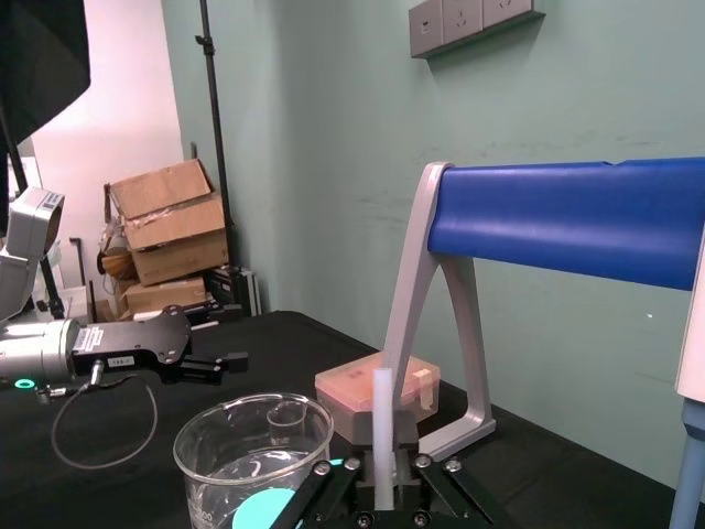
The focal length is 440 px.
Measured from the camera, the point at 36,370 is 35.9 cm away.
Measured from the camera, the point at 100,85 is 217.4 cm away.
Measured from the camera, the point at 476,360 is 42.0 cm away.
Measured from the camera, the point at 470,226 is 32.2 cm away.
